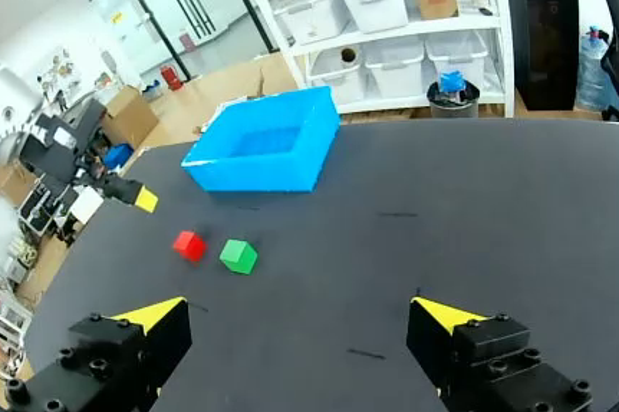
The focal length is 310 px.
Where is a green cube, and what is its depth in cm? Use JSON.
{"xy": [237, 256], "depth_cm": 34.9}
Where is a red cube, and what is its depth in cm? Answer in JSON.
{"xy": [190, 246], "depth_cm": 40.2}
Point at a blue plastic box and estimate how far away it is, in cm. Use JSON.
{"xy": [266, 145], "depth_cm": 53.7}
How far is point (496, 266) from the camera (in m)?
0.247
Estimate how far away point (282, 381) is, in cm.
25.4
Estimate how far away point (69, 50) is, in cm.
315.7
